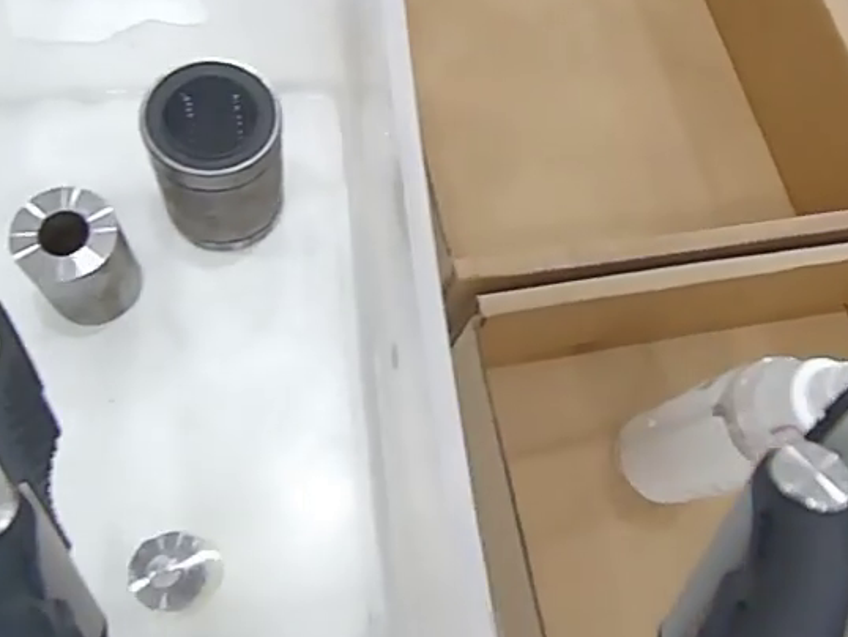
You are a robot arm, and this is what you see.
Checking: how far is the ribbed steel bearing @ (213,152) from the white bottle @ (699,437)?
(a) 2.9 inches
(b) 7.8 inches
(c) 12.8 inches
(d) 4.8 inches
b
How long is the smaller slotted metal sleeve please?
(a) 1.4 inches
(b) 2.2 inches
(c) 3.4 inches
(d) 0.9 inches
b
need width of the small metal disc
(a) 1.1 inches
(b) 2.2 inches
a
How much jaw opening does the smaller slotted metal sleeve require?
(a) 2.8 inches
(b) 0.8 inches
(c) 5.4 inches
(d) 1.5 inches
d
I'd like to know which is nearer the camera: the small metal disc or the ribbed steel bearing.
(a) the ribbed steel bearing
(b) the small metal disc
b
